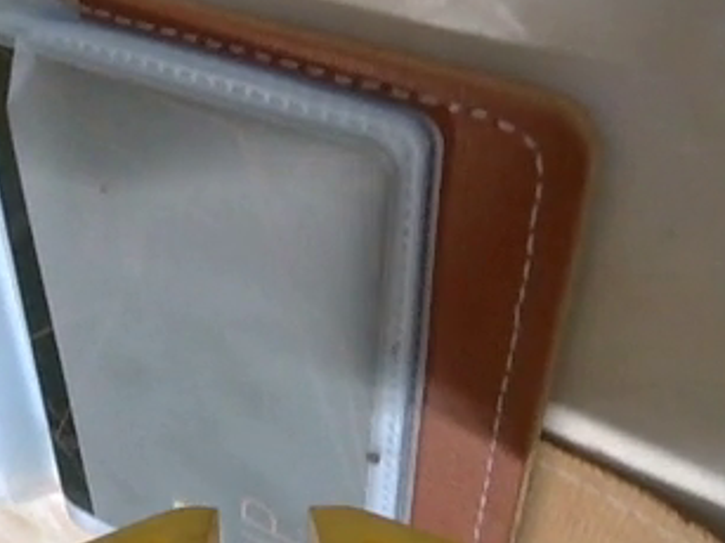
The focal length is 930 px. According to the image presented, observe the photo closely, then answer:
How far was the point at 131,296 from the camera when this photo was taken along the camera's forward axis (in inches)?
4.47

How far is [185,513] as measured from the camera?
0.087 metres

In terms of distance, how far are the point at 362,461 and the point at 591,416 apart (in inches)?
1.04

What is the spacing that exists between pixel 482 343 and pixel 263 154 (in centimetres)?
2.9

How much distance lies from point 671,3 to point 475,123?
19mm

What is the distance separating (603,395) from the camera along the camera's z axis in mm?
99

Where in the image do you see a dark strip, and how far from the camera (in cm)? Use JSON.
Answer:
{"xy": [29, 296], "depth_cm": 12.5}

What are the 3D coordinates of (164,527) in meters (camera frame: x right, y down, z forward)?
(-0.018, 0.023, 0.084)

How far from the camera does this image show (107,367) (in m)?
0.124

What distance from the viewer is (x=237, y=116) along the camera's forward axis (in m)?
0.092

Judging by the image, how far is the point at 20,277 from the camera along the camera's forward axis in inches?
4.87

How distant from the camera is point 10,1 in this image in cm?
10.2

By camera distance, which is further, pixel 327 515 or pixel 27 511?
pixel 27 511

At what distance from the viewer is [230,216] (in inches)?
3.87

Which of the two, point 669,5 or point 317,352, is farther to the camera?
point 317,352

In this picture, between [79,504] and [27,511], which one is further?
[27,511]

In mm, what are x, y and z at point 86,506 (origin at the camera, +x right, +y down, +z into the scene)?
(-45, 38, 151)
